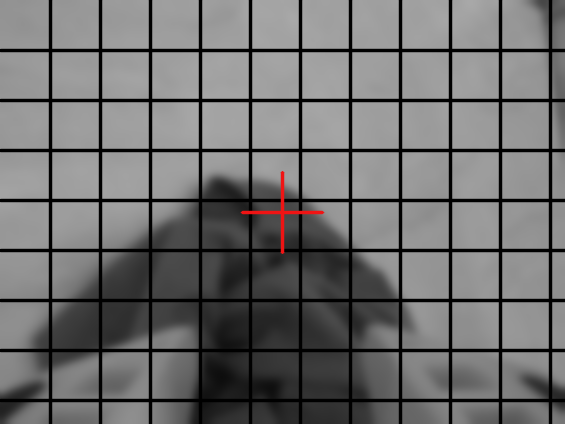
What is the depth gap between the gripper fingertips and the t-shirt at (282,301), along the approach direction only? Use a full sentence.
Along the tool axis, the t-shirt at (282,301) sits beyond the tool tip by 9.9 cm.
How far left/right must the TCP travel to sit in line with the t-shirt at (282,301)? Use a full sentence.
To be in line with the t-shirt at (282,301), the fingertips should slide 0.3 cm to the right.
